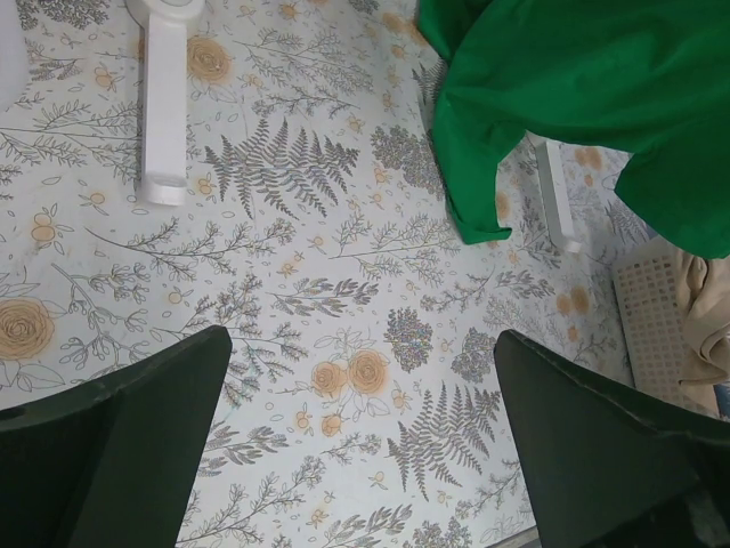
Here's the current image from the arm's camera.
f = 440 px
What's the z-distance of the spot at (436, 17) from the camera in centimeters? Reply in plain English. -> I'd say 55.6 centimetres.
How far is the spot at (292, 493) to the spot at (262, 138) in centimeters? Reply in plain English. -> It's about 30.3 centimetres.
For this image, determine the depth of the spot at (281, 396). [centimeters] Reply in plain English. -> It's roughly 35.7 centimetres from the lens.
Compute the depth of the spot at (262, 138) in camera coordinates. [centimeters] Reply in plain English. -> I'd estimate 40.1 centimetres.
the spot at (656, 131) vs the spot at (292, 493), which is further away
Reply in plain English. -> The farther one is the spot at (656, 131).
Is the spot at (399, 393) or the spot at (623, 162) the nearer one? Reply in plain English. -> The spot at (399, 393) is closer.
